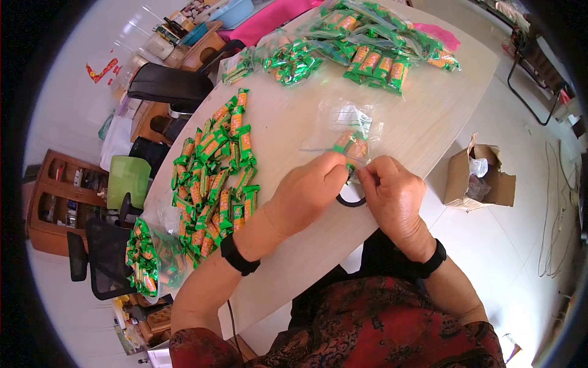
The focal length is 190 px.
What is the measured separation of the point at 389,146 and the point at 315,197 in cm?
16.0

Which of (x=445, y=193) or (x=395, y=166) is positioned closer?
(x=395, y=166)

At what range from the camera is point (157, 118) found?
0.817 metres

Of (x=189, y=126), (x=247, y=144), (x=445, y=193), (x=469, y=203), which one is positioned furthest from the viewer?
(x=445, y=193)

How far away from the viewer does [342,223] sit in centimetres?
28.5

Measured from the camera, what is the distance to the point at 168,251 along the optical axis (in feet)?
1.167

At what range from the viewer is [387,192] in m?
0.207

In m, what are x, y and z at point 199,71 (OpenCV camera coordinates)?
(-0.654, -0.746, 0.810)

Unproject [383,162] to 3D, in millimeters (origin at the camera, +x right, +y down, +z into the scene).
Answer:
(91, -39, 212)

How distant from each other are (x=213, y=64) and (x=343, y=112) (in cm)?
117.2

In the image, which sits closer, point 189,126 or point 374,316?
point 374,316

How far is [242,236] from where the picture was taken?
226mm

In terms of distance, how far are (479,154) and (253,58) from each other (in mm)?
898

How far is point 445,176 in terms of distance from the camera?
2.654 feet

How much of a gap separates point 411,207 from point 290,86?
33.3 centimetres

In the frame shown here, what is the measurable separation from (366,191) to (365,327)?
0.649 ft

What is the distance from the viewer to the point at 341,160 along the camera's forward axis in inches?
8.69

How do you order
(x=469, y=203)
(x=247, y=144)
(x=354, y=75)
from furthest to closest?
(x=469, y=203), (x=247, y=144), (x=354, y=75)

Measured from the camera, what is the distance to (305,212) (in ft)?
0.708

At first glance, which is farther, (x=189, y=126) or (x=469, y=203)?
(x=469, y=203)

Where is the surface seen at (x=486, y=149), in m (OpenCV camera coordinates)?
(0.782, -0.201, 0.522)

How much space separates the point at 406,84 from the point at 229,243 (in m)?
0.398

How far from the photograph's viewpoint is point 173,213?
38.6 cm
